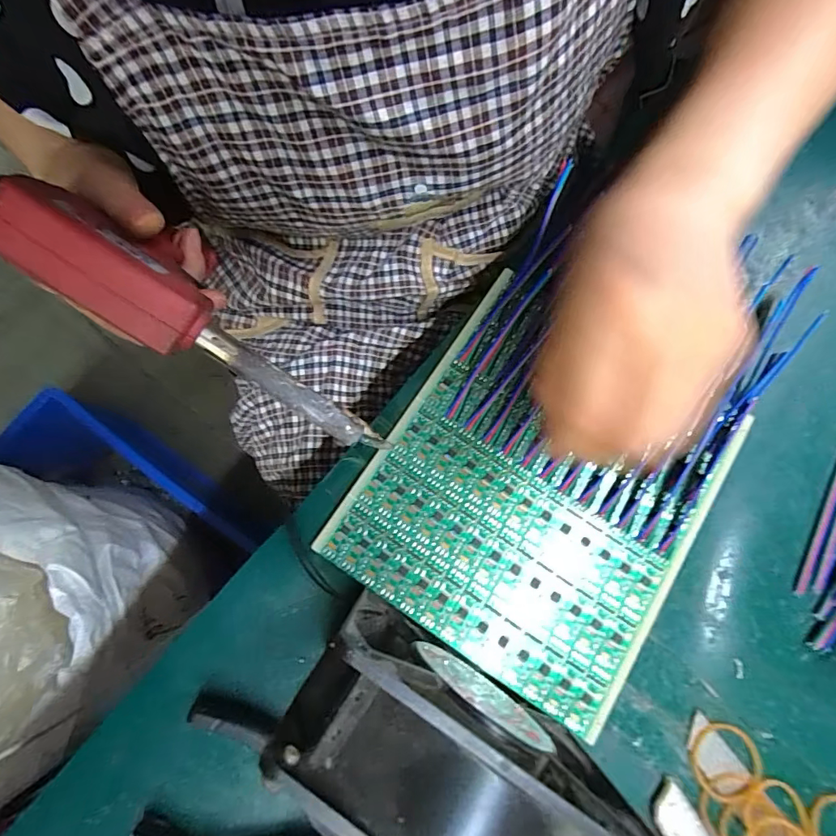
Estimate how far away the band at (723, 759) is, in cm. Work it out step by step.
Opposite edges: (693, 717), (741, 789)
Actual size ≈ 4.3 cm
Size in pixels = √((741 - 693)² + (789 - 717)²) = 87 px
Focal length ≈ 480 px
Distance = focal length × actual size / size in pixels = 480 × 4.3 / 87 = 23.7 cm
